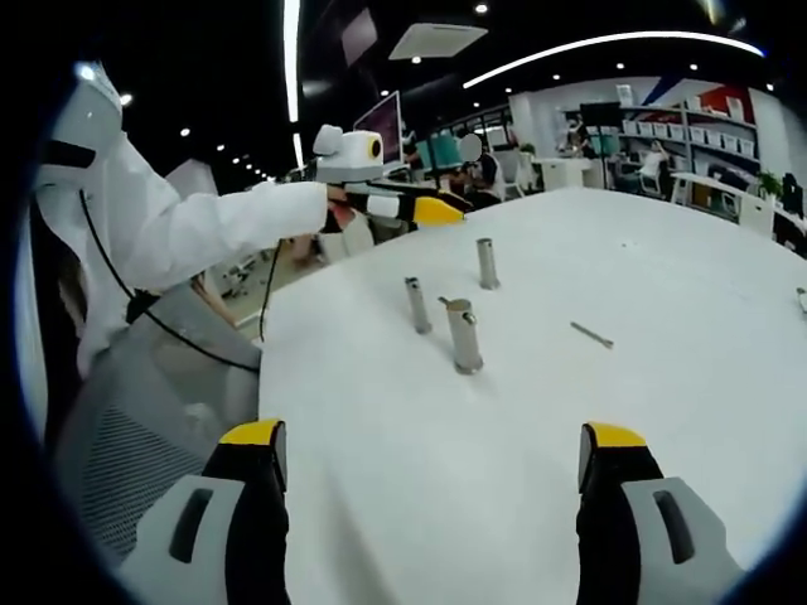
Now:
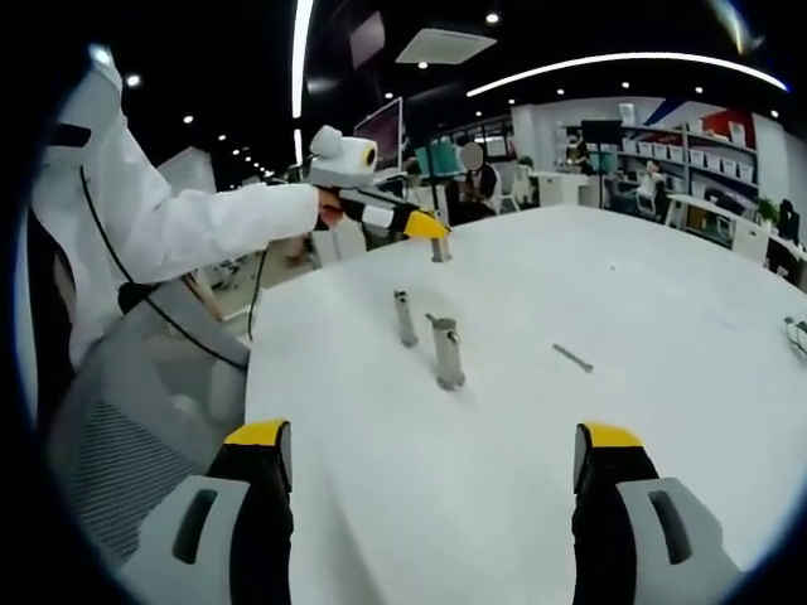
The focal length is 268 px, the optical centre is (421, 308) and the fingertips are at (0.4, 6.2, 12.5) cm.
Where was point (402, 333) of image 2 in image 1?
[416, 320]
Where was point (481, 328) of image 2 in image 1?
[496, 311]
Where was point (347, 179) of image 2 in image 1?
[354, 173]
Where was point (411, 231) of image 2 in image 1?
[420, 218]
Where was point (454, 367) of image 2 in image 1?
[471, 350]
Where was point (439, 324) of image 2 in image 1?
[453, 306]
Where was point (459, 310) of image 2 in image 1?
[473, 294]
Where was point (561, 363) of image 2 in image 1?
[578, 342]
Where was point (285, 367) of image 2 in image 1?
[296, 364]
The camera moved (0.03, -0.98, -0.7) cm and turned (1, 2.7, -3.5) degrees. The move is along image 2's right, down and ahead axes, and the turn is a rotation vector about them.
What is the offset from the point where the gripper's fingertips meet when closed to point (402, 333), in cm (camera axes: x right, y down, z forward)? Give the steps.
Match in image 1: (416, 320)
Lens distortion: small
Corrected for the turn = (416, 320) rotated by (-1, -2.7, 3.5) degrees = (402, 324)
Shift in y = 324 − 333 = -9 px, too small to triangulate
Depth ≈ 29.6 cm
Right of the camera = (x − centre x) × depth / focal length = (402 − 421) × 29.6 / 268 = -2.1 cm
Down from the camera = (y − centre y) × depth / focal length = (333 − 308) × 29.6 / 268 = 2.8 cm
From the fingertips = (right, down, depth) − fingertips = (-2.1, 2.8, 29.6) − (0.4, 6.2, 12.5) = (-2.5, -3.4, 17.1) cm
If I closed now, would that point be between the fingertips? no
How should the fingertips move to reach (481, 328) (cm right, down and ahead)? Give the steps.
Match in image 1: (496, 311)
Lens distortion: small
Corrected for the turn = (496, 311) rotated by (-1, -2.7, 3.5) degrees = (482, 320)
Shift in y = 320 − 328 = -8 px, too small to triangulate
Depth ≈ 31.1 cm
Right of the camera ≈ 7.1 cm
Down from the camera ≈ 2.4 cm
From the fingertips = (right, down, depth) − fingertips = (7.1, 2.4, 31.1) − (0.4, 6.2, 12.5) = (6.7, -3.8, 18.6) cm
If I closed now, would that point be between the fingertips? no
